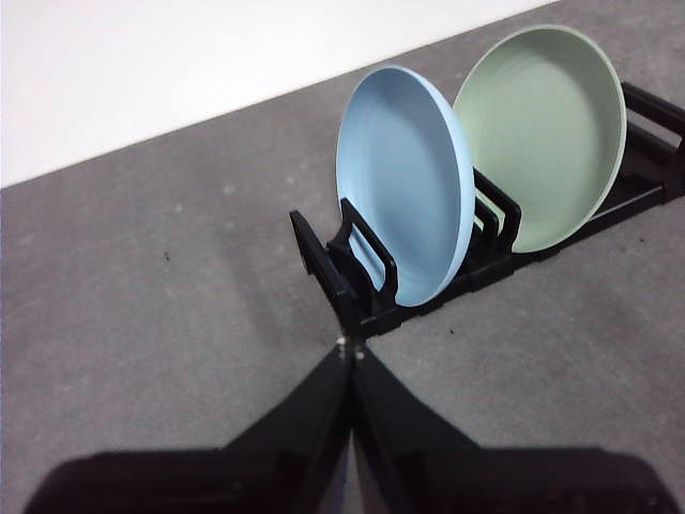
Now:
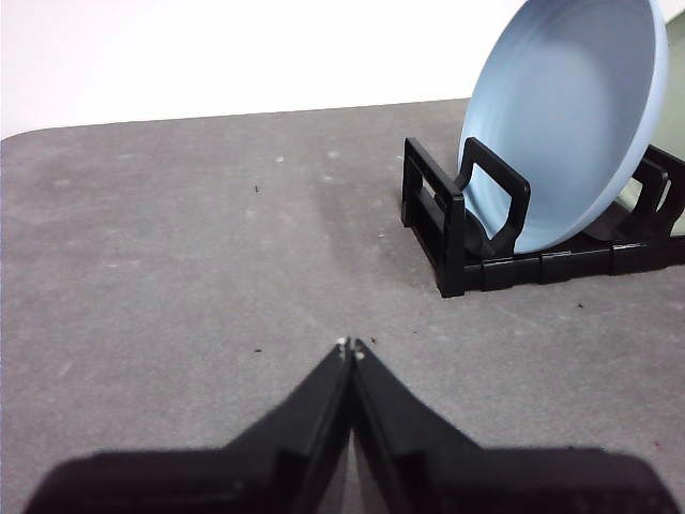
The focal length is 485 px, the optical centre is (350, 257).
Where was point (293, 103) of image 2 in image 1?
[172, 122]
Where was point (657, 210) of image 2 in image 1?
[498, 236]
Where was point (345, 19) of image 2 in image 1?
[199, 32]
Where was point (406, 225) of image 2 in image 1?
[309, 273]
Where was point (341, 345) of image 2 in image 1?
on the gripper
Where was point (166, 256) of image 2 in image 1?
[109, 365]
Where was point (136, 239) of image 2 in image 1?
[75, 351]
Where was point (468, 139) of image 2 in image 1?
[342, 200]
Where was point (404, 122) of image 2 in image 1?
[285, 128]
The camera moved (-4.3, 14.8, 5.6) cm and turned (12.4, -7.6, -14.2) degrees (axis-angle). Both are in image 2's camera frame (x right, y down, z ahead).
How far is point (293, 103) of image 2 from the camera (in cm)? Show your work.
Match in image 1: (172, 122)
Lens distortion: small
Corrected for the turn = (172, 122) rotated by (-12.4, 7.6, 14.2) degrees = (270, 204)
Disparity in y = 204 - 103 = 101 px
Pixels from centre = 204 - 257 = -53 px
Depth = (focal length * move down - pixels from centre * move ahead) / disparity = (485 * 14.8 - (-53) * 5.6) / 101 = (7178 - (-296.8)) / 101 = 7474.8 / 101 = 74.0 cm
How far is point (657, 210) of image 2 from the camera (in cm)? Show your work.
Match in image 1: (498, 236)
Lens distortion: small
Corrected for the turn = (498, 236) rotated by (-12.4, 7.6, 14.2) degrees = (563, 391)
Disparity in y = 391 - 210 = 181 px
Pixels from centre = 391 - 257 = 134 px
Depth = (focal length * move down - pixels from centre * move ahead) / disparity = (485 * 14.8 - 134 * 5.6) / 181 = (7178 - 750.4) / 181 = 6427.6 / 181 = 35.5 cm
